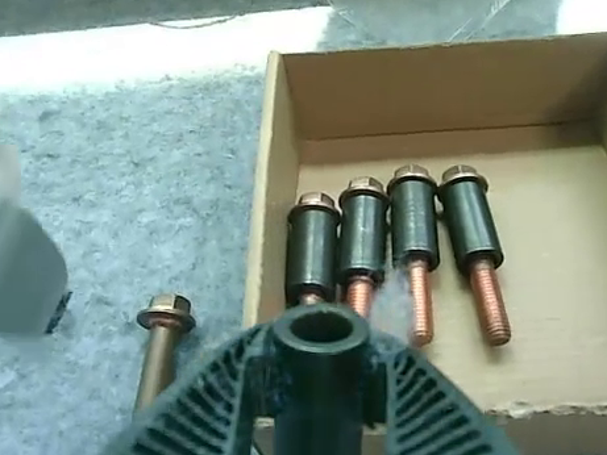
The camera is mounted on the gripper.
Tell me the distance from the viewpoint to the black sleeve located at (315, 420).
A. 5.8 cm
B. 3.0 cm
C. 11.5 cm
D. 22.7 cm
C
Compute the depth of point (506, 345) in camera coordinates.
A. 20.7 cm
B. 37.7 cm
A
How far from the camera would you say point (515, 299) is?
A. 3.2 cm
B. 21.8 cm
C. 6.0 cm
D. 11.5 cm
B
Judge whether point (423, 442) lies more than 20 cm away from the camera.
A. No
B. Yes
A
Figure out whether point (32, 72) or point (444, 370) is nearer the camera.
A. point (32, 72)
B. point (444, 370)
B
